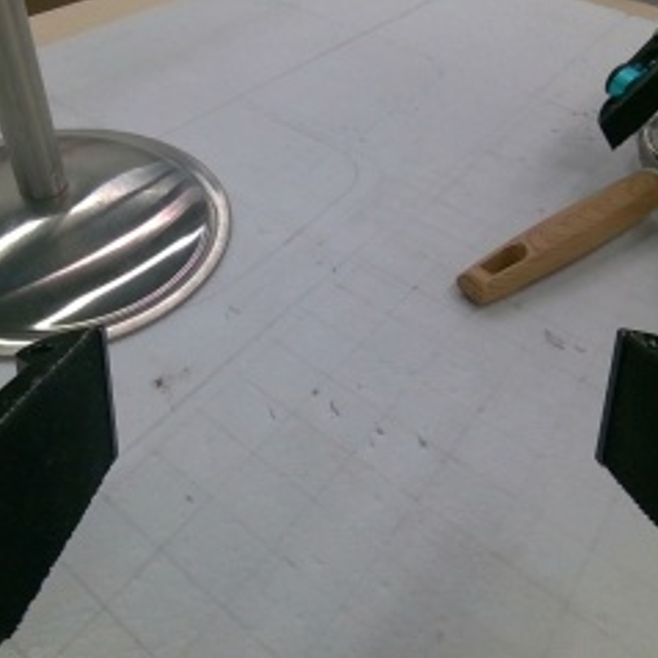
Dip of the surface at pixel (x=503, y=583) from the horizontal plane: 0°
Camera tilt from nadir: 43°
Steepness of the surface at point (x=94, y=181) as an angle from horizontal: 5°
